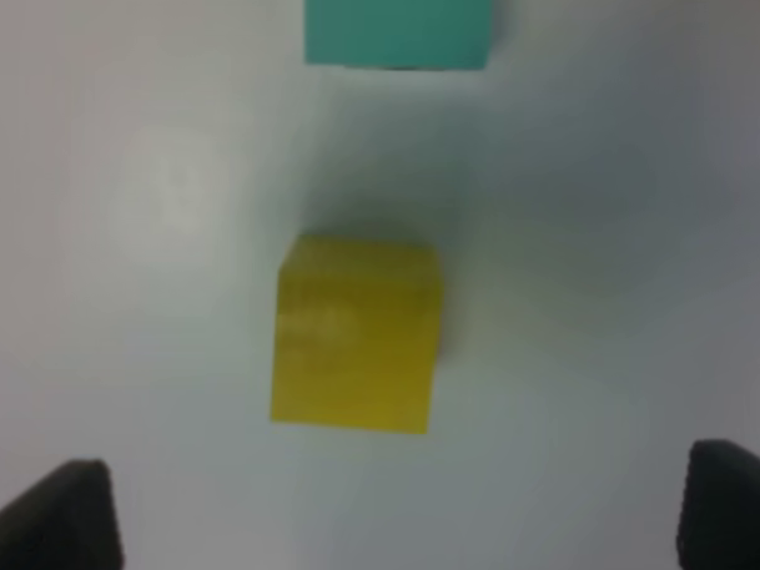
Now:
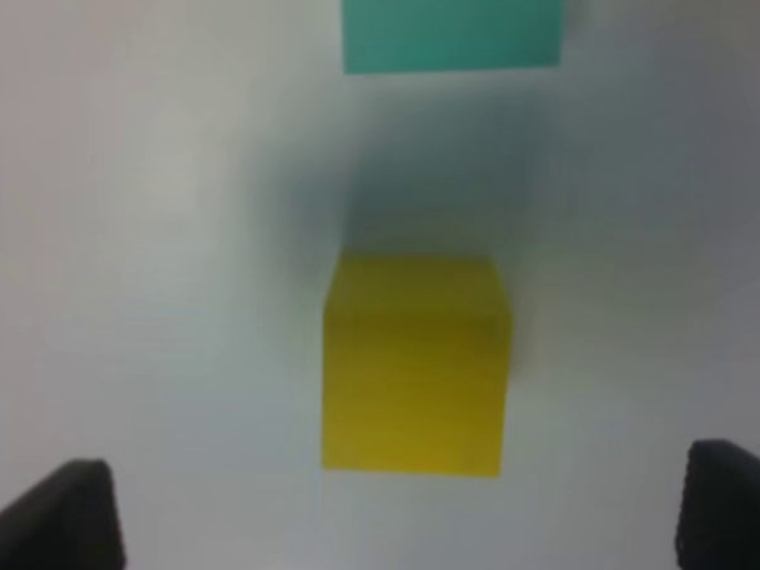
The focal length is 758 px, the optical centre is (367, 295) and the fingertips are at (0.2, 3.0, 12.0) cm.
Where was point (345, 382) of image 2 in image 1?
[294, 341]
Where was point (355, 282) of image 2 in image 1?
[308, 254]
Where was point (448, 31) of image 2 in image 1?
[392, 29]
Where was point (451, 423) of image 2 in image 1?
[385, 382]
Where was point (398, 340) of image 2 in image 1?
[343, 304]
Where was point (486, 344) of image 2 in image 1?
[418, 313]
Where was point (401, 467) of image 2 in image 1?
[340, 420]
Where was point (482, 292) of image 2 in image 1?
[418, 270]
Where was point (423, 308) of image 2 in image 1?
[365, 278]
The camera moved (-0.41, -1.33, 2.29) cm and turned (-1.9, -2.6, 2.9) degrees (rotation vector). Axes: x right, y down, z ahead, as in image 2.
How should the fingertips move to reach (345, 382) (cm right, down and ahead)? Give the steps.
Match in image 1: (294, 341)
Lens distortion: small
Corrected for the turn = (294, 341) rotated by (1.9, 2.6, -2.9) degrees = (330, 318)
Parallax in y = 318 - 382 = -64 px
Pixels from centre = 318 - 295 = 23 px
Depth = (focal length × move down - pixels from centre × move ahead) / parallax = (758 × (-1.33) - 23 × 2.29) / (-64) = (-1008.14 - 52.67) / (-64) = -1060.81 / (-64) = 16.6 cm
Right of the camera = (x - centre x) × depth / focal length = (345 - 367) × 16.6 / 758 = -0.5 cm
Down from the camera = (y - centre y) × depth / focal length = (382 - 295) × 16.6 / 758 = 1.9 cm
From the fingertips = (right, down, depth) - fingertips = (-0.5, 1.9, 16.6) - (0.2, 3.0, 12.0) = (-0.7, -1.1, 4.6) cm
Is that point where the fingertips would close? no
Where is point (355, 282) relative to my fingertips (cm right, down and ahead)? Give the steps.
Match in image 1: (308, 254)
Lens distortion: small
Corrected for the turn = (308, 254) rotated by (1.9, 2.6, -2.9) degrees = (340, 231)
Parallax in y = 231 - 282 = -51 px
Pixels from centre = 231 - 295 = -64 px
Depth = (focal length × move down - pixels from centre × move ahead) / parallax = (758 × (-1.33) - (-64) × 2.29) / (-51) = (-1008.14 - (-146.56)) / (-51) = -861.58 / (-51) = 16.9 cm
Right of the camera = (x - centre x) × depth / focal length = (355 - 367) × 16.9 / 758 = -0.3 cm
Down from the camera = (y - centre y) × depth / focal length = (282 - 295) × 16.9 / 758 = -0.3 cm
From the fingertips = (right, down, depth) - fingertips = (-0.3, -0.3, 16.9) - (0.2, 3.0, 12.0) = (-0.5, -3.3, 4.9) cm
Is that point where the fingertips would close? no
